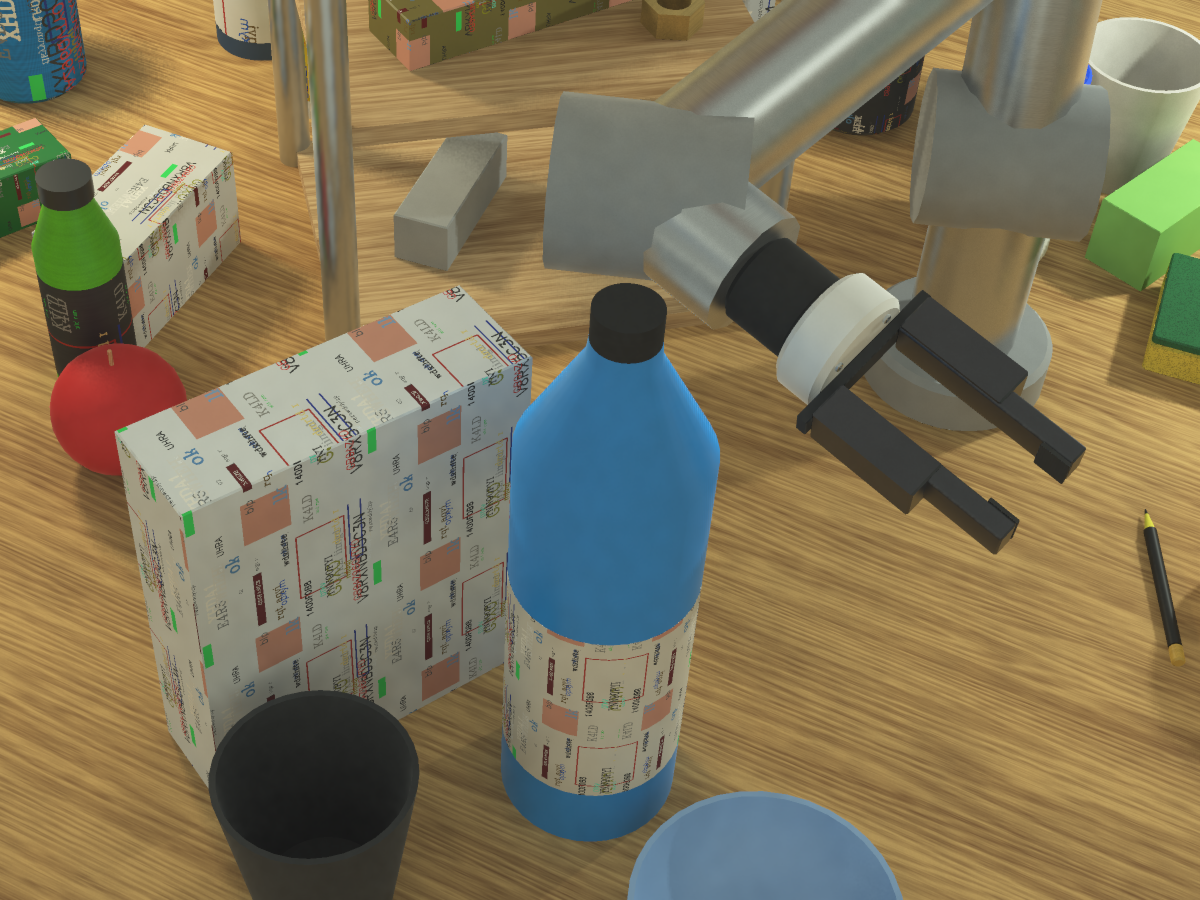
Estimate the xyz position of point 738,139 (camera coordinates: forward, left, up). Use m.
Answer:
(0.893, -0.066, 0.148)

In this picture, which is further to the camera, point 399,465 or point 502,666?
point 502,666

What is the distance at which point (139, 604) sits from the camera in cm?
101.3

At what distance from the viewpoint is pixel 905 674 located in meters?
1.010

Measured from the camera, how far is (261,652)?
86.0 cm

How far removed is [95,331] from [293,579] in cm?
30.5

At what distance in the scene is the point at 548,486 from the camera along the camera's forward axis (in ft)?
2.507

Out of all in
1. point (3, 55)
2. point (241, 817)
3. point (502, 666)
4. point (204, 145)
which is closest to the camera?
point (241, 817)

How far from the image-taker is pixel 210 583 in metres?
0.807

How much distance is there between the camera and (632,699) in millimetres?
846

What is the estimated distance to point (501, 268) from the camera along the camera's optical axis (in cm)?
120.6

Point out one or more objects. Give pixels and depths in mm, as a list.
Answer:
- cup (1141,110): 1255 mm
- pen (1163,593): 1051 mm

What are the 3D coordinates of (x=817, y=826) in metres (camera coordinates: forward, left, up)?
(0.907, -0.105, -0.182)

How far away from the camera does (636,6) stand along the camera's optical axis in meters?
1.126

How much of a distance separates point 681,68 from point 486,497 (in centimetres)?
32.4

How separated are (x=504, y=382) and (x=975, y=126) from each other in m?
0.334

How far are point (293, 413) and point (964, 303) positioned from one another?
0.455 m

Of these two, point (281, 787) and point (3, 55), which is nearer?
point (281, 787)
